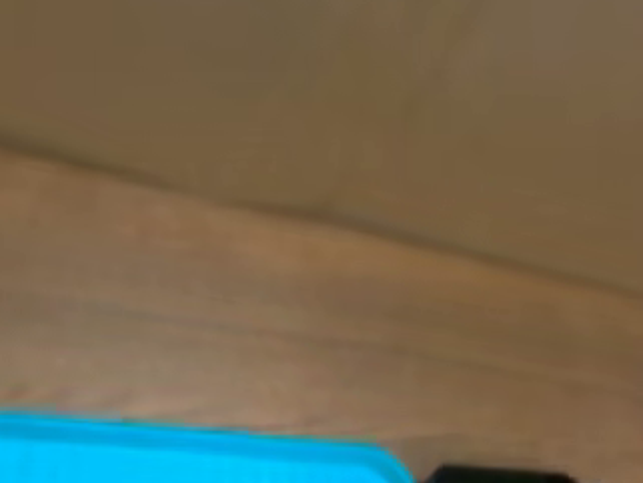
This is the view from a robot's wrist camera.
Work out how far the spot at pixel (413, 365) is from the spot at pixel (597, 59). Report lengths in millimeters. About 349 millimeters, straight-line.
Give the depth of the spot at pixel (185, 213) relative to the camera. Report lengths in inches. Depth: 27 inches.
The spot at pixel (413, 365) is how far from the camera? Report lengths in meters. I'd say 0.71 meters.
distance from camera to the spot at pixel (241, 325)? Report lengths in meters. 0.64 meters.
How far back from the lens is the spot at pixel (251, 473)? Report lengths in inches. Close to 21 inches.
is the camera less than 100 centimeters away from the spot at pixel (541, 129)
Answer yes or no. Yes
